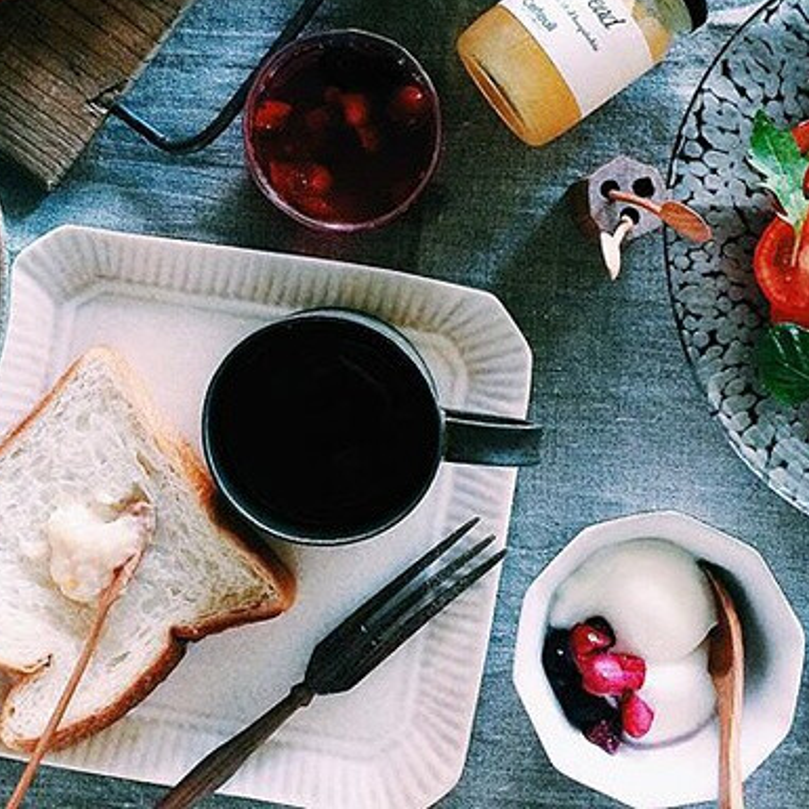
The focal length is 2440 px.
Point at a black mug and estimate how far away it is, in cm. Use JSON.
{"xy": [341, 427], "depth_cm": 85.0}
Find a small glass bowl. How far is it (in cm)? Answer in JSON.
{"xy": [343, 131], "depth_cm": 86.8}
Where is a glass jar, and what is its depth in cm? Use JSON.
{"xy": [583, 30], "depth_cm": 84.4}
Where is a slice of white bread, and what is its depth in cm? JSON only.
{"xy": [11, 557], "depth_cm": 86.0}
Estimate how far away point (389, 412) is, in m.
0.845
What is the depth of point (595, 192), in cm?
86.2
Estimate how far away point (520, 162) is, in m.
0.893
